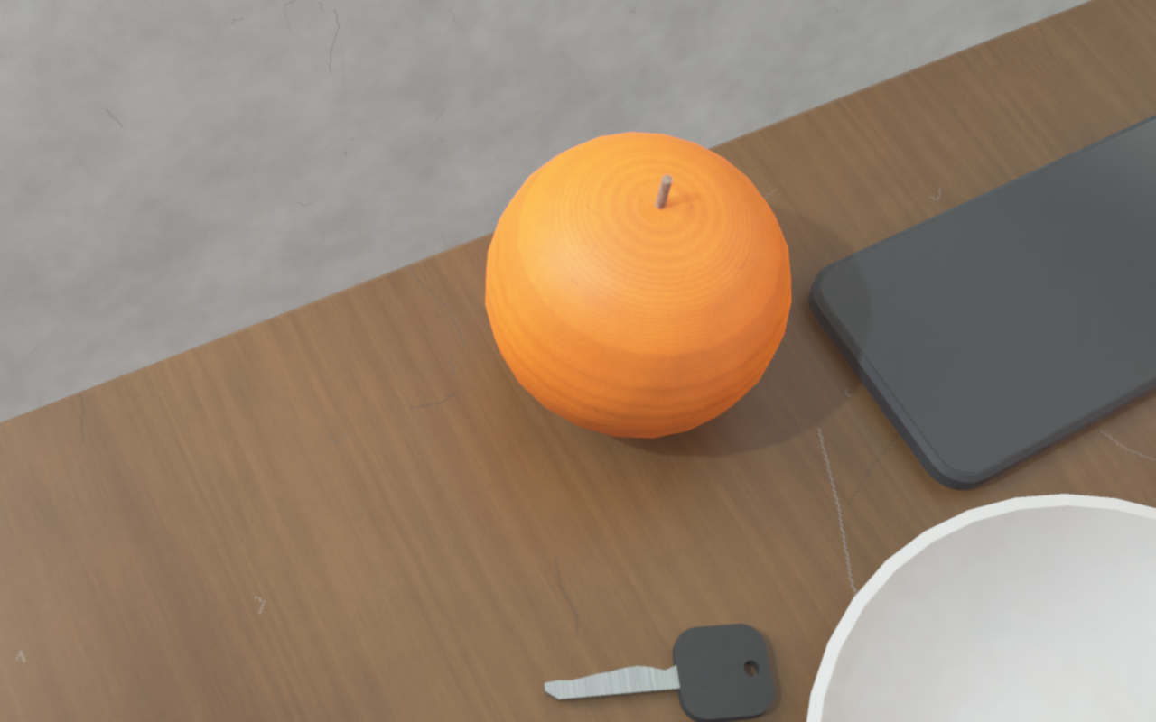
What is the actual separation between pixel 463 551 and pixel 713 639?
66mm

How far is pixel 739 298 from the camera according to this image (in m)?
0.33

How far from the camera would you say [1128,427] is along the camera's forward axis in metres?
0.40

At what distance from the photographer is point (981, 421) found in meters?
0.39

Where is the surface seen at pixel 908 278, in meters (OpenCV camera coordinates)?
(0.093, -0.023, 0.405)

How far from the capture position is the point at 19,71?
597mm

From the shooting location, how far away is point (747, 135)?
1.425 ft

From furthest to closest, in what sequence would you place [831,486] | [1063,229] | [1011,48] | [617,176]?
[1011,48], [1063,229], [831,486], [617,176]

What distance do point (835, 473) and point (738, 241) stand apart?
3.21 inches

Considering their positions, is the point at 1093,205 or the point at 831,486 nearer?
the point at 831,486

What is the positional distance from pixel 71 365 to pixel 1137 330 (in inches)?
23.03

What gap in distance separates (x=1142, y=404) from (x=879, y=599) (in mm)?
119

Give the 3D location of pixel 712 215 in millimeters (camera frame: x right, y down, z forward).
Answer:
(31, -34, 333)

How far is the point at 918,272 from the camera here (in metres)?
0.41

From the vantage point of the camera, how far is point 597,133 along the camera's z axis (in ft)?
2.85

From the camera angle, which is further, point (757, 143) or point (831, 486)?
point (757, 143)

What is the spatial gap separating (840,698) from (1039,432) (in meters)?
0.10

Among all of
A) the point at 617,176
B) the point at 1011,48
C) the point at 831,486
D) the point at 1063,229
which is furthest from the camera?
the point at 1011,48

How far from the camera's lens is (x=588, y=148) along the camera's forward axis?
1.141ft

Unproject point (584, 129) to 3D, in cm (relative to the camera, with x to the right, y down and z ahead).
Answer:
(0.4, -13.8, 85.7)

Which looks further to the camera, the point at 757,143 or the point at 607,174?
the point at 757,143

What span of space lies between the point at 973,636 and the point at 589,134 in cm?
55.6

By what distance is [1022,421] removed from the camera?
0.39 metres
